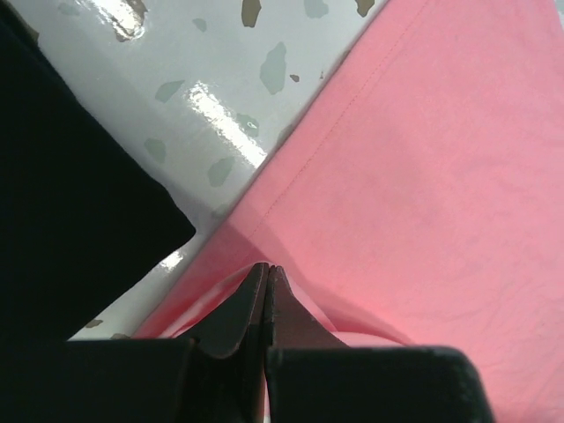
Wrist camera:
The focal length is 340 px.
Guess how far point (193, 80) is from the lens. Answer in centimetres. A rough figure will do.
around 15 centimetres

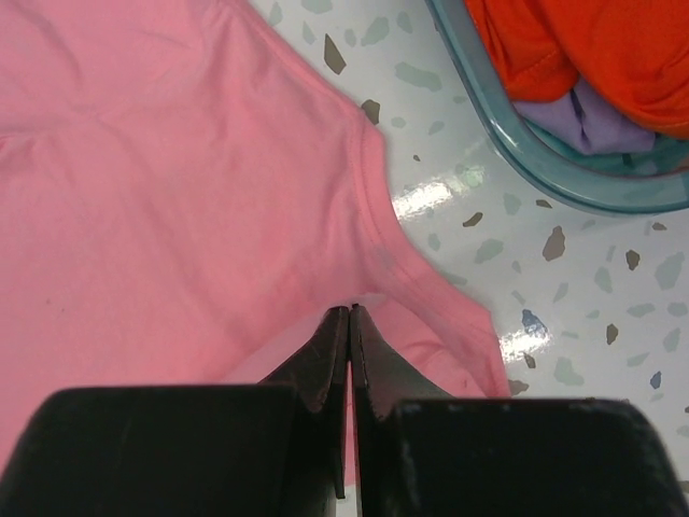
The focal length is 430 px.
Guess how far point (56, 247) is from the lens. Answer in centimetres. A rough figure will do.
around 29 centimetres

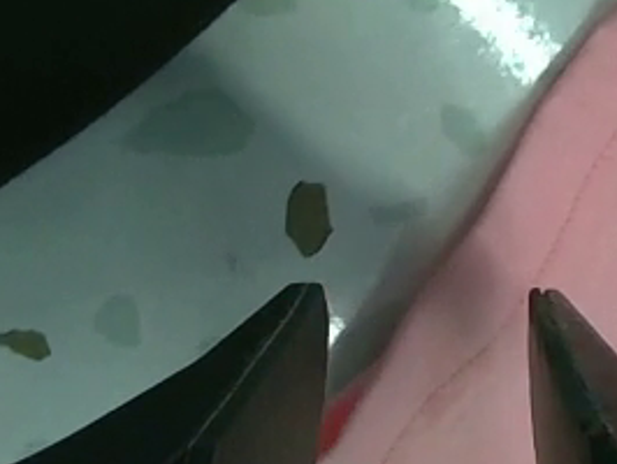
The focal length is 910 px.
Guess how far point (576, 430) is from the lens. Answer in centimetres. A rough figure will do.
around 9 centimetres

